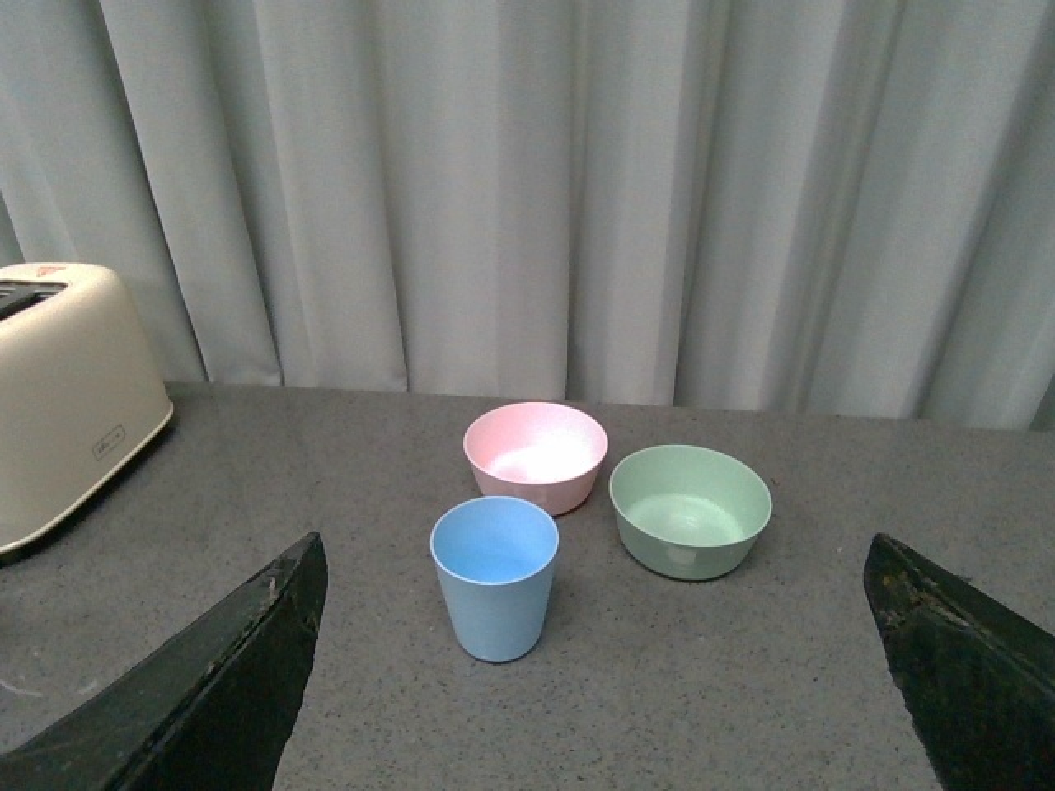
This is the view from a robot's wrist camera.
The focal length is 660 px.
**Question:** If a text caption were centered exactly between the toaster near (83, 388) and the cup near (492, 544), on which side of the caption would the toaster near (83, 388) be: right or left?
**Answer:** left

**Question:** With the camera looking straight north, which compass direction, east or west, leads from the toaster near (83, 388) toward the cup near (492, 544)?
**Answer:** east

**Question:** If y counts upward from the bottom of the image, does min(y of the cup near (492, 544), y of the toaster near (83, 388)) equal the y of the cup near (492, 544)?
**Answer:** yes

